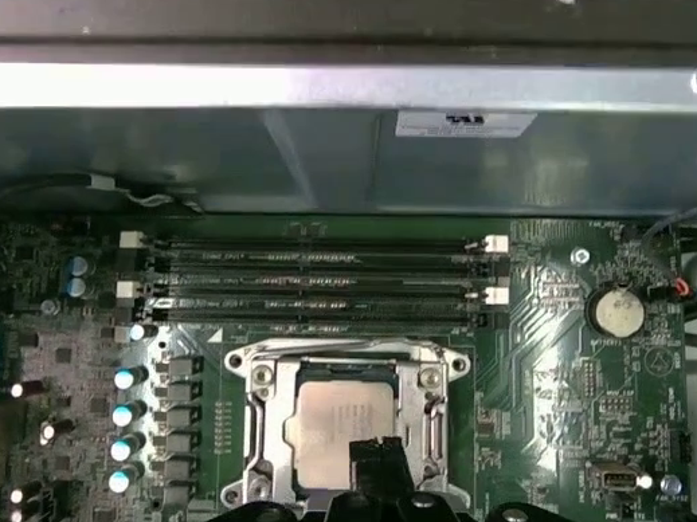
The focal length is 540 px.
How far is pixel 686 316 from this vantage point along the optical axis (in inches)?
9.31

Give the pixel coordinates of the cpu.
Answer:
(347, 424)

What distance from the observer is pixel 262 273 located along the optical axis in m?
0.227

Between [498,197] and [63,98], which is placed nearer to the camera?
[63,98]

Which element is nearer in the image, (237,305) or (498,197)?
(498,197)

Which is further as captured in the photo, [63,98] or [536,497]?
[536,497]

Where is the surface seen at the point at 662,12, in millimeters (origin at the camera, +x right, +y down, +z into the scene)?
(48, -38, 80)

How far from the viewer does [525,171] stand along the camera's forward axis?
16.2cm

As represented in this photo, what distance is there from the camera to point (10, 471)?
0.729 ft

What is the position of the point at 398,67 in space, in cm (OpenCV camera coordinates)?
(0.8, -3.0, 8.1)

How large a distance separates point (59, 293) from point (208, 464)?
0.322 feet

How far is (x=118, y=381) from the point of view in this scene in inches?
8.55

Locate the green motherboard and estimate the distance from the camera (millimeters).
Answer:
[564,373], 224 millimeters

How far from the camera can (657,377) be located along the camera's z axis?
224 millimetres

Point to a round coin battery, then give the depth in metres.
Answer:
(618,313), 0.220 metres

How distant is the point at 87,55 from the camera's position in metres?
0.082

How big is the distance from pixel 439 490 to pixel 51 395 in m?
0.168

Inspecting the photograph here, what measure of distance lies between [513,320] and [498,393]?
32mm

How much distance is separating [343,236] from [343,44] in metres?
0.148

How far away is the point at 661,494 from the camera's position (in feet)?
0.719
